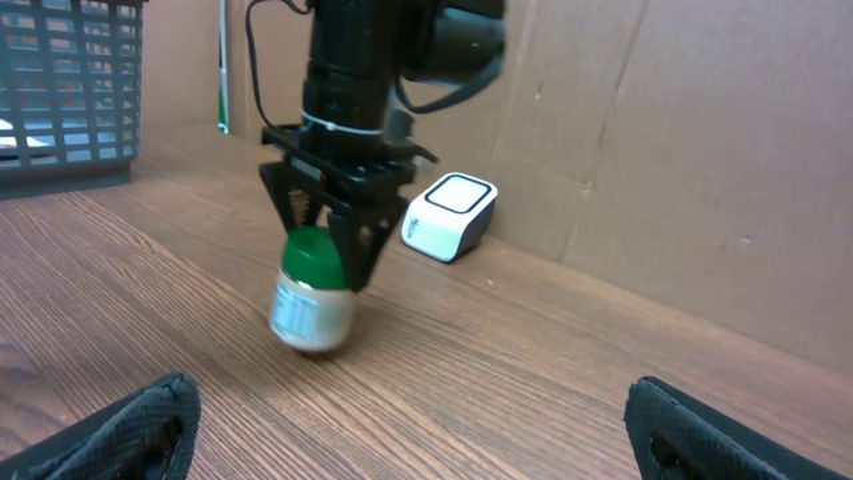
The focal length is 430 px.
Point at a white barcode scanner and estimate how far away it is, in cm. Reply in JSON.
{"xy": [448, 215], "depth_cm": 56.7}
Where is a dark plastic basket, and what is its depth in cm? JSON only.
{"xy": [69, 39], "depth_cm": 50.6}
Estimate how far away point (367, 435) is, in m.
0.31
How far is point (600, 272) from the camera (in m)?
0.61
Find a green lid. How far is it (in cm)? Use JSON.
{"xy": [312, 266], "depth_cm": 31.7}
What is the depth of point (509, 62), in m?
0.61
